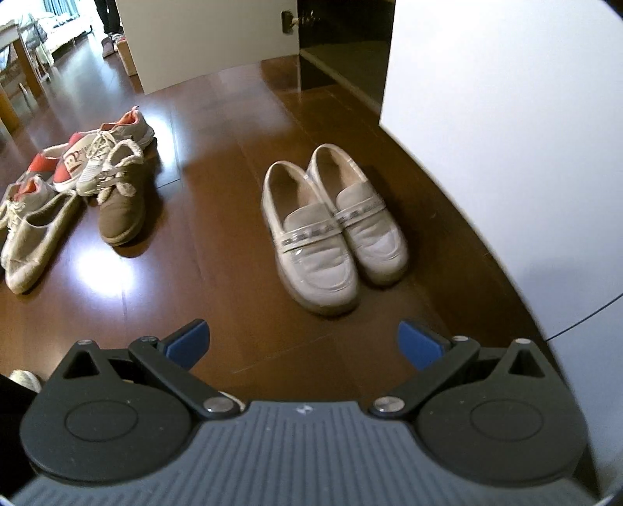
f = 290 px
the spot at pixel (520, 263) distance to camera ... 10 inches.
depth of the spot at pixel (467, 354) ... 3 inches.
the spot at pixel (80, 311) depth from viewpoint ... 15 inches.
the spot at pixel (511, 113) or the spot at pixel (313, 331) nearer camera ... The spot at pixel (511, 113).
depth reading for the spot at pixel (428, 168) ... 14 inches.
